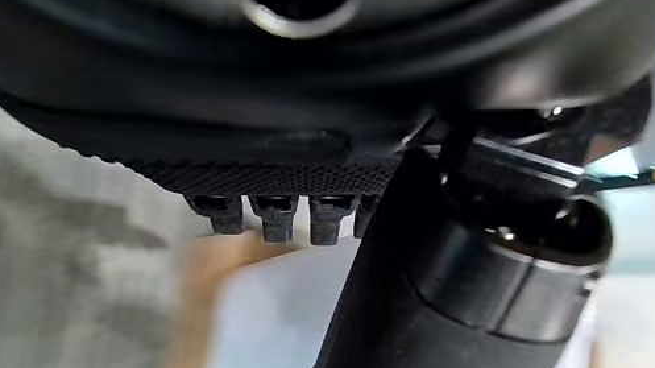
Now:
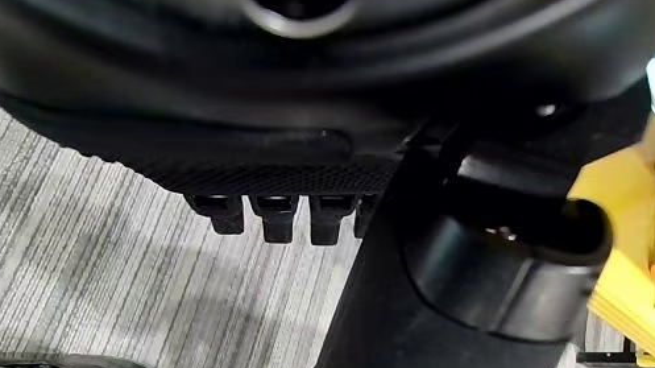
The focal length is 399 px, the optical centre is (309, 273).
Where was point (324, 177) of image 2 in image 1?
on the gripper
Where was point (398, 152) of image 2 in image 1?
on the gripper
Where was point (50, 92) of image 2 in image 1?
on the gripper
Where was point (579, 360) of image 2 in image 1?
hidden
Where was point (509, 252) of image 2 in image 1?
on the gripper
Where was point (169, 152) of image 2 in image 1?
on the gripper
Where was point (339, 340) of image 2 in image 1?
on the gripper
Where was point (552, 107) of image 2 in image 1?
on the gripper
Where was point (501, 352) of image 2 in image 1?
on the gripper
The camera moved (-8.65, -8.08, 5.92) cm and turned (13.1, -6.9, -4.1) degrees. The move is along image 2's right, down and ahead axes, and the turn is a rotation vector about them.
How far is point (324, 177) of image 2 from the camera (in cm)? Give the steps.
Same point in image 1: it moves with the camera, so can't triangulate
Estimated depth ≈ 7.6 cm
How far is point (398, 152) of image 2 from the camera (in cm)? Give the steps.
Same point in image 1: it moves with the camera, so can't triangulate
Estimated depth ≈ 6.2 cm
